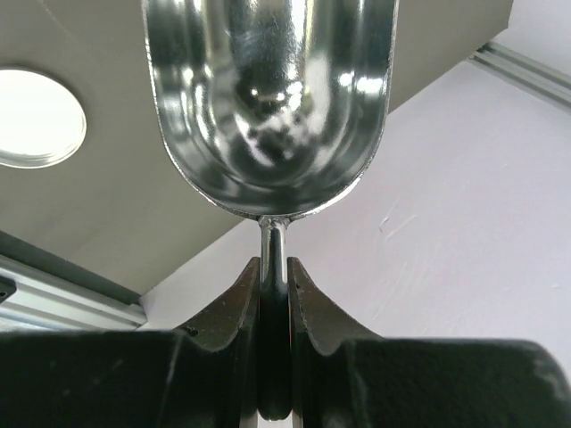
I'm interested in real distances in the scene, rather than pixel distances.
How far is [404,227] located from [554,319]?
20.4 centimetres

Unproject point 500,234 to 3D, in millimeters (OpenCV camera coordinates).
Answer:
(288, 24, 463)

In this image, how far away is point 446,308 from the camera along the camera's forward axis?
44.2 cm

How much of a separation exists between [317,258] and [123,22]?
14.78 inches

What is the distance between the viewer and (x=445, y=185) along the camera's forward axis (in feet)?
1.703

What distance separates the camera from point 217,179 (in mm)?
108

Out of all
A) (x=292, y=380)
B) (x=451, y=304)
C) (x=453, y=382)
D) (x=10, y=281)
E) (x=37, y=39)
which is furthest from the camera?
(x=451, y=304)

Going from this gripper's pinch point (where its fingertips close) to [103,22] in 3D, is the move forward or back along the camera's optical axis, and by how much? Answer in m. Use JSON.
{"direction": "forward", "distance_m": 0.124}

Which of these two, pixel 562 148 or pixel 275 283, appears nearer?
pixel 275 283

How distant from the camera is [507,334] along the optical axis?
41.0 cm

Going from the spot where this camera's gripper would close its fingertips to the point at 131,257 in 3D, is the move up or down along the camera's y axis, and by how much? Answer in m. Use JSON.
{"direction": "down", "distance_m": 0.033}

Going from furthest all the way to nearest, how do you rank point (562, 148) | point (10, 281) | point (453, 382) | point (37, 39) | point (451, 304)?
point (562, 148)
point (451, 304)
point (10, 281)
point (37, 39)
point (453, 382)

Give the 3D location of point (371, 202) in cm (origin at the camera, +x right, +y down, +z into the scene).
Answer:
(13.3, -2.2, 54.1)

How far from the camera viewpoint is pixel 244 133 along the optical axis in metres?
0.106

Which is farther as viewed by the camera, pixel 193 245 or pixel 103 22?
pixel 193 245

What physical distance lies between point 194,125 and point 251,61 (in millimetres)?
25

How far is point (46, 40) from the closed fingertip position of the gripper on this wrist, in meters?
0.260

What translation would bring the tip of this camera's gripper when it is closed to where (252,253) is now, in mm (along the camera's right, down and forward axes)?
(-49, 39, 411)

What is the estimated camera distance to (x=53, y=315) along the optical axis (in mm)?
452

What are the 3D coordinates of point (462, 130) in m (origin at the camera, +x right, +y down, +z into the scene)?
(0.282, -0.137, 0.552)

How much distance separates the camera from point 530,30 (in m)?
0.522

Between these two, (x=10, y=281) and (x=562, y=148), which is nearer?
(x=10, y=281)

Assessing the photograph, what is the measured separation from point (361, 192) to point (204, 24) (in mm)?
478

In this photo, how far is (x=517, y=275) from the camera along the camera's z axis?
43.5cm

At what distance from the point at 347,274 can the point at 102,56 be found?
388 millimetres

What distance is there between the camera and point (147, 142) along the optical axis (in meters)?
0.361

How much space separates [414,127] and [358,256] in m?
0.243
